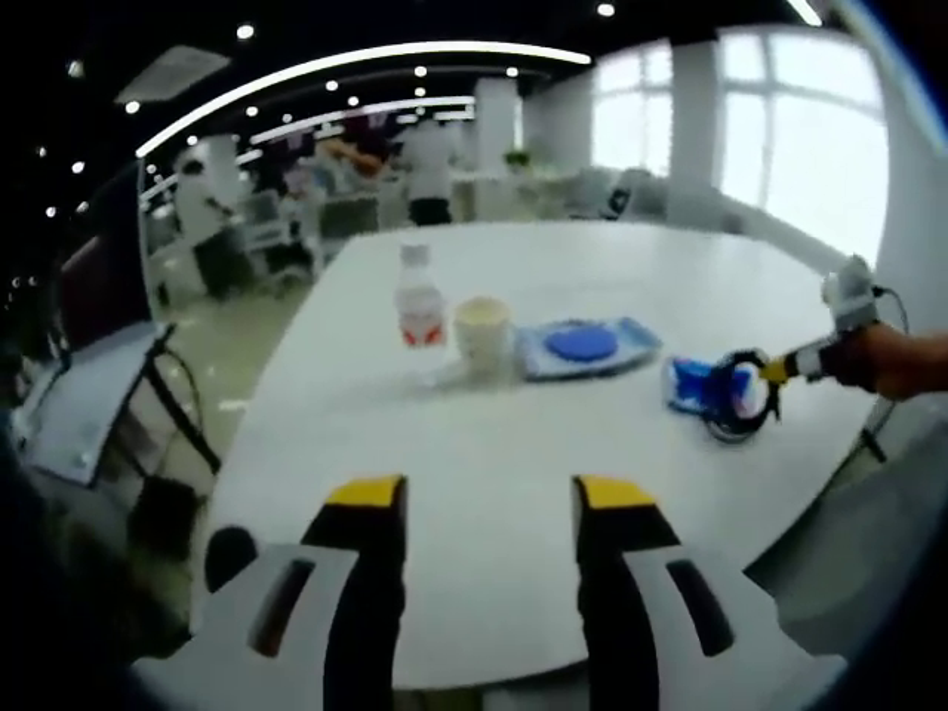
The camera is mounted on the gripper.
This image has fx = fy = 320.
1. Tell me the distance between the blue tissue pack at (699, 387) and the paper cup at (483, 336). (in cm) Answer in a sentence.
The direct distance between the blue tissue pack at (699, 387) and the paper cup at (483, 336) works out to 28.5 centimeters.
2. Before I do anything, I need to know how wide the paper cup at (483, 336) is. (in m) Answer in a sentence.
To fit around the paper cup at (483, 336), the fingers should spread 0.063 meters.
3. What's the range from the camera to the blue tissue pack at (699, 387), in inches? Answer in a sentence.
Seen from the camera, the blue tissue pack at (699, 387) lies at a depth of 13.2 inches.
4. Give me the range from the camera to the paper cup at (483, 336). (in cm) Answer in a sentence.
The paper cup at (483, 336) lies at roughly 35.8 centimeters from the camera.
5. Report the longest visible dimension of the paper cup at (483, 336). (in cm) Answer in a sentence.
The estimate for the length of the paper cup at (483, 336) is 9.5 centimeters.
